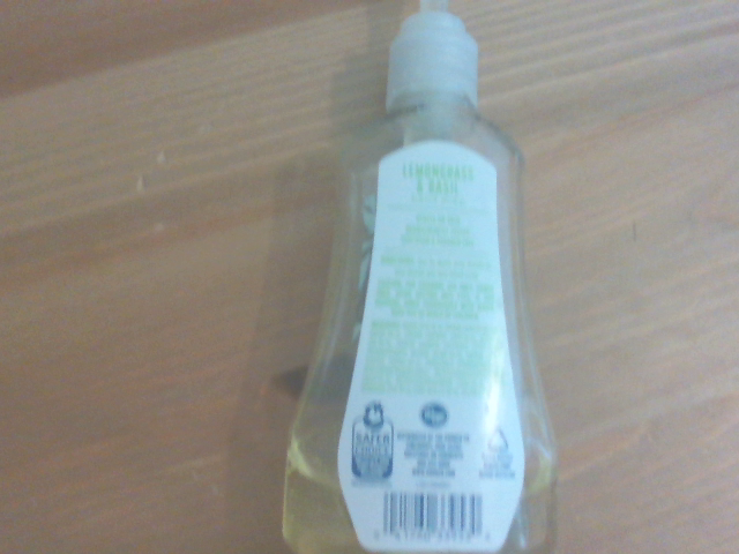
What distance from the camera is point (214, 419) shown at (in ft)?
0.69

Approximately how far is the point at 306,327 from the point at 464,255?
0.06m

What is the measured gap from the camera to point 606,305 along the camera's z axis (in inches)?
8.82

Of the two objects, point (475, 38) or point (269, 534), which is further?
point (475, 38)

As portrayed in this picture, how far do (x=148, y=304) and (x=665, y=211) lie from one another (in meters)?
0.17

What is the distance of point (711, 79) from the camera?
0.784 ft

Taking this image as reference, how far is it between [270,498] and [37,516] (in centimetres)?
6.7

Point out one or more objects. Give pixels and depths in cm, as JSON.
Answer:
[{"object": "bottle", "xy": [427, 347], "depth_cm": 17.4}]

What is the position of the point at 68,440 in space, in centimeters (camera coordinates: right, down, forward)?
(-8.8, 4.6, 20.8)

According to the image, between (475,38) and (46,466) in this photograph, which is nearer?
(46,466)

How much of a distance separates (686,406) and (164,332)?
0.16 m

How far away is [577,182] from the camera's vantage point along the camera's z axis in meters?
0.23

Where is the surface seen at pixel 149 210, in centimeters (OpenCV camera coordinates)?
(-6.8, -2.3, 22.0)

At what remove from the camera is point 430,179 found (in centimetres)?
18.6

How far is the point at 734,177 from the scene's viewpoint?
0.23m

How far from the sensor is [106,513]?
205 millimetres

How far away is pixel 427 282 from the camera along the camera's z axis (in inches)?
7.06
